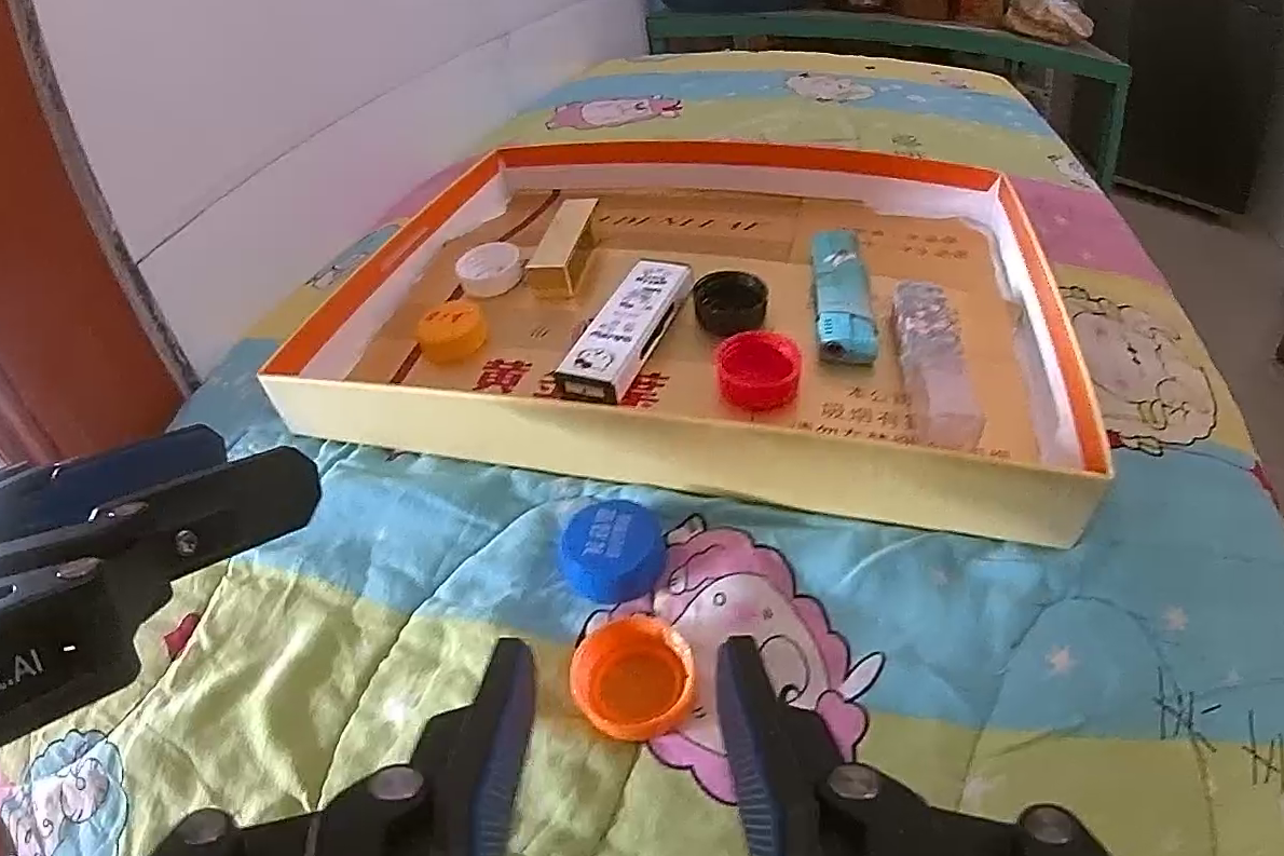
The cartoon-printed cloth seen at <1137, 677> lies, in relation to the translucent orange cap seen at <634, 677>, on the right side of it in the image.
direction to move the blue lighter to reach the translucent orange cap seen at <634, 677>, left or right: left
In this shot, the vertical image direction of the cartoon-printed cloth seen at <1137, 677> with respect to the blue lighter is down.
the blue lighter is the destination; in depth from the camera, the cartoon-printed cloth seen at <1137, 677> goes farther
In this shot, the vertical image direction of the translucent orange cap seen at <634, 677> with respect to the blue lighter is down.
